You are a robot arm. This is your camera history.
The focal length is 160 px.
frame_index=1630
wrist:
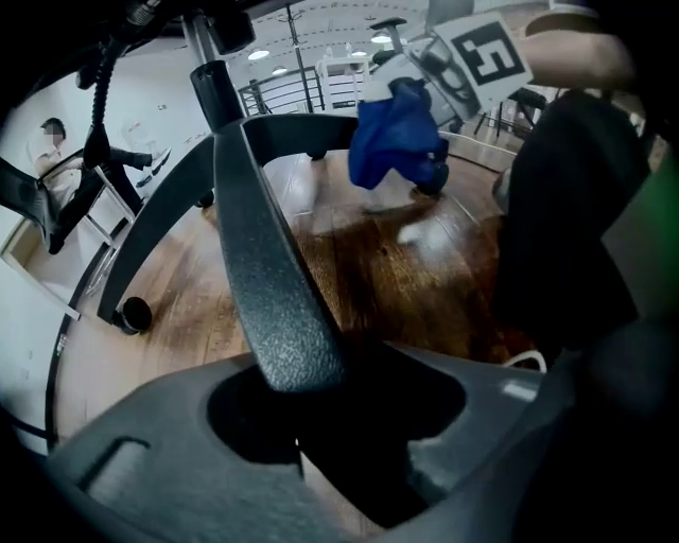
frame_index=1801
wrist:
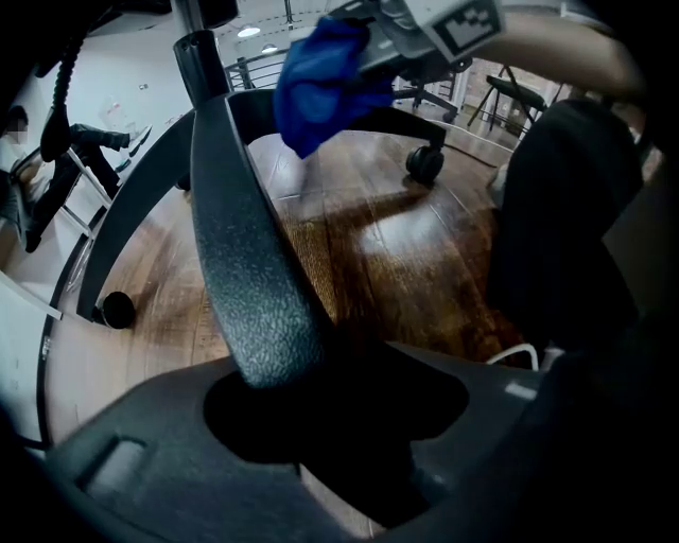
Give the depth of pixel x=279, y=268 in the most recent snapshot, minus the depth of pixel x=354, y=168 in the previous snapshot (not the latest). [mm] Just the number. -107
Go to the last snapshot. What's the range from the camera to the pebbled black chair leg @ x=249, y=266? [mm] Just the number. 91
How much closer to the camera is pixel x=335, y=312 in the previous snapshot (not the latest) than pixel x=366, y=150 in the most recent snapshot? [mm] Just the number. 172
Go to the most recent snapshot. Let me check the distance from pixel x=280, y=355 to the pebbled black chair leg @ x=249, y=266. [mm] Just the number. 56
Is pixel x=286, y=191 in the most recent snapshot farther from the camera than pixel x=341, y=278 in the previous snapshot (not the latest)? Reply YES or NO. YES
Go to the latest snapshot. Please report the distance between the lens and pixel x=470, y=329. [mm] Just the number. 131
